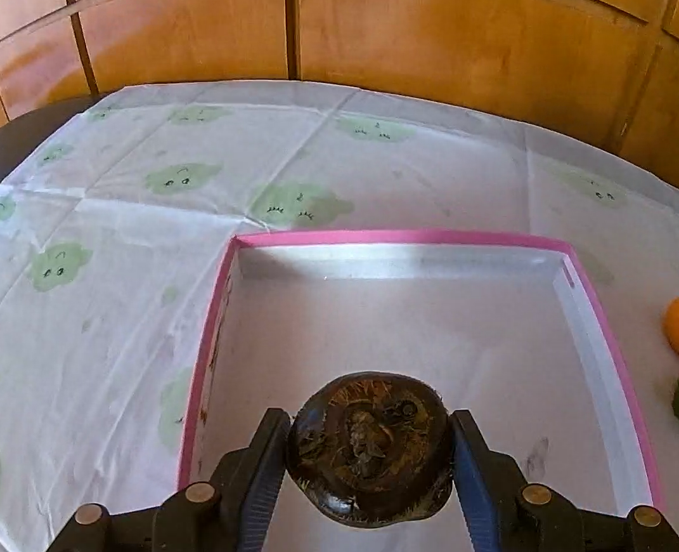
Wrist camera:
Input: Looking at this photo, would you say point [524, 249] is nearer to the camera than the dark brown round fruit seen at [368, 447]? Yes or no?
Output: no
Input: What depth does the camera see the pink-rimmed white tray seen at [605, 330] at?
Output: 6.2 inches
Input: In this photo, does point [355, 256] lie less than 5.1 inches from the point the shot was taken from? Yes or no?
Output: no
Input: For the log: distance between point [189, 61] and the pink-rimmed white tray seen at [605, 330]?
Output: 21.7 inches
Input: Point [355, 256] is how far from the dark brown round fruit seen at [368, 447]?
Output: 4.9 inches
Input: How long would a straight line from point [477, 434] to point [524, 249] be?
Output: 5.4 inches
